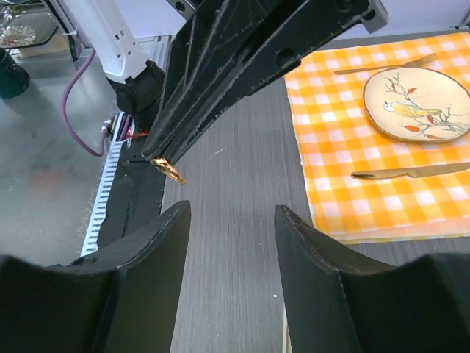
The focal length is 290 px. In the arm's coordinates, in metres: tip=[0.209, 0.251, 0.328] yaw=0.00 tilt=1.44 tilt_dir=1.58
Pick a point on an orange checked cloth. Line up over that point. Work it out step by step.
Orange checked cloth: at (338, 139)
Spot straight below the gripper: (247, 304)
Gap right in the picture ≈ 0.178 m
Gap up in the picture ≈ 0.284 m
Picture right, in the arm's axes = (cos(yaw), sin(yaw)) = (cos(0.00), sin(0.00)) = (1.000, 0.000)
Picture up, in the arm's axes = (-sin(yaw), cos(yaw)) = (0.000, 1.000)
Move = gap right × picture right + gap up × picture up = 0.178 × (1.000, 0.000) + 0.284 × (0.000, 1.000) = (0.178, 0.284) m
Target = tip + move = (0.209, 0.251) + (0.178, 0.284) = (0.387, 0.535) m
Length of the move = √(0.178² + 0.284²) = 0.335 m
Lined up already (within 0.02 m)? 0.335 ≥ 0.02, so no
